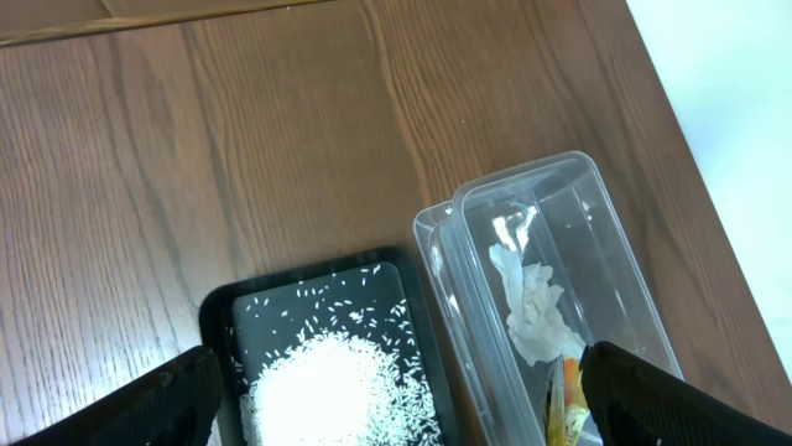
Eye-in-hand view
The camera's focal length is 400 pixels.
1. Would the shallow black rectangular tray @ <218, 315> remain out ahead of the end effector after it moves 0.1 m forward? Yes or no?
Yes
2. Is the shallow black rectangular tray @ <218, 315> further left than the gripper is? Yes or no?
Yes
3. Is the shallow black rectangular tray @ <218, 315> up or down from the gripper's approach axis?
Down
